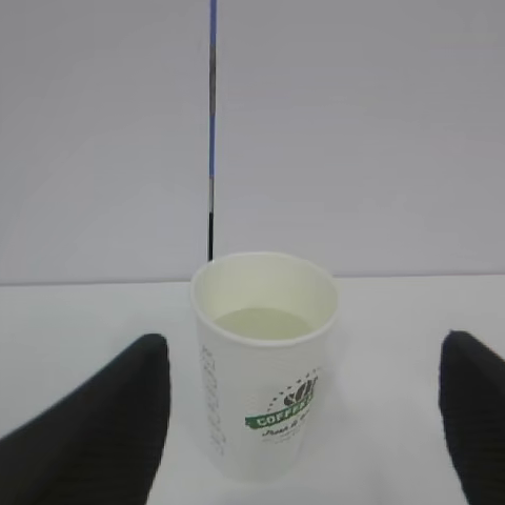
Q1. What does the paper cup measure across?
[1] 4.0 inches
[2] 2.6 inches
A1. [2] 2.6 inches

Q2. How long is the paper cup in reality?
[1] 7.5 inches
[2] 5.2 inches
A2. [2] 5.2 inches

Q3. Depth estimate for the paper cup, please.
[1] 10.3 inches
[2] 5.4 inches
A3. [1] 10.3 inches

